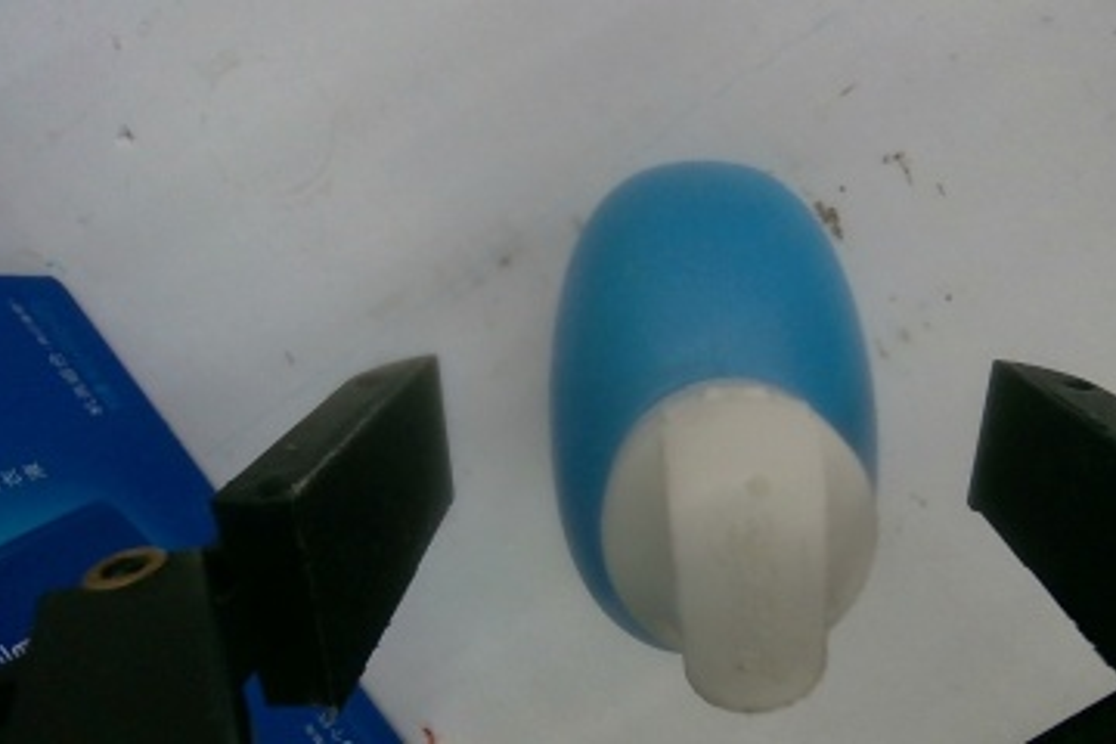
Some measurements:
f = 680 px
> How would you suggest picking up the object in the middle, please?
Grip it gently by its smooth sides.
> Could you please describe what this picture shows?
A blue bottle with a white top is on a marked white surface between two black gripper jaws, with a dark blue printed item partly visible at the left.
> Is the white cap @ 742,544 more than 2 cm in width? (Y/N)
Y
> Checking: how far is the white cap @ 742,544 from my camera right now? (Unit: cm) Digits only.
7.1
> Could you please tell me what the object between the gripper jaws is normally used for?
Holding and dispensing a liquid.
